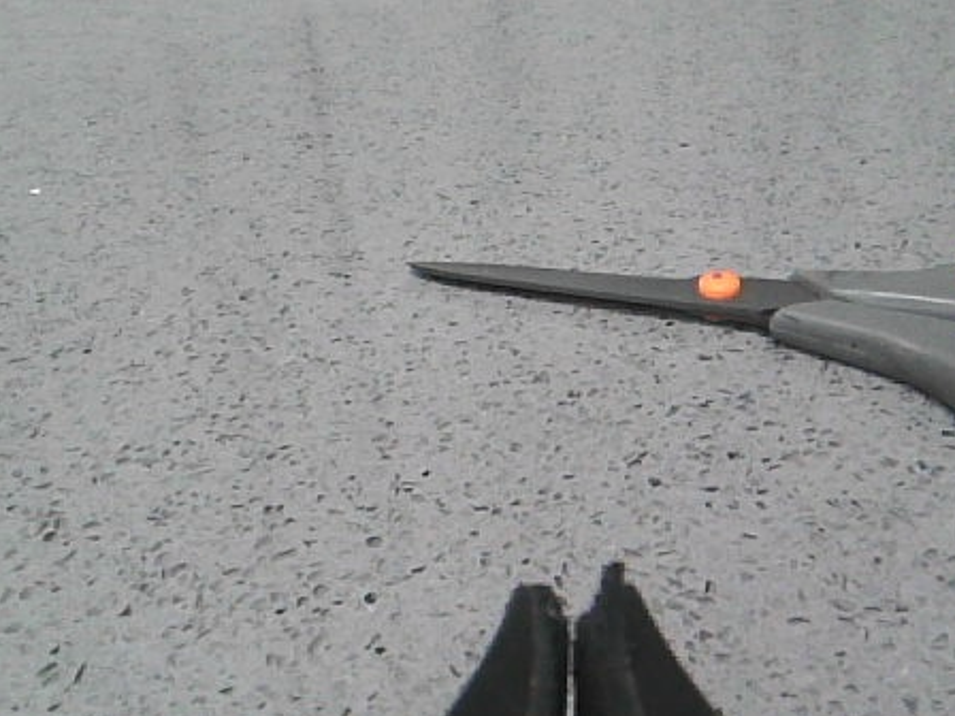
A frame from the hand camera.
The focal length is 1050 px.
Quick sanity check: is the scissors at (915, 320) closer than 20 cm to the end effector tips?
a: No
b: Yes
b

